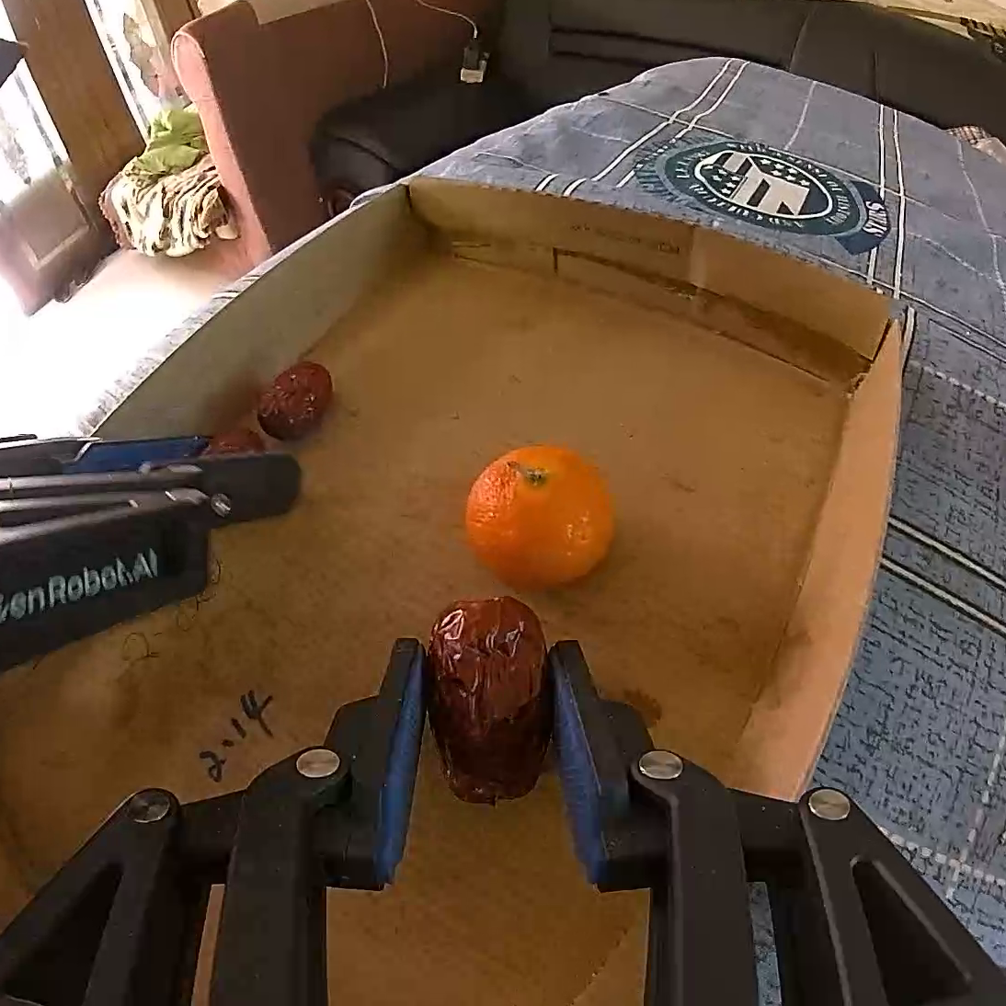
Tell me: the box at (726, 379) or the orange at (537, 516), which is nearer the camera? The orange
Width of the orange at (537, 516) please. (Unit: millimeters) 34 millimeters
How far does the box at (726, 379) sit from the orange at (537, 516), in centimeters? 9.6 centimeters
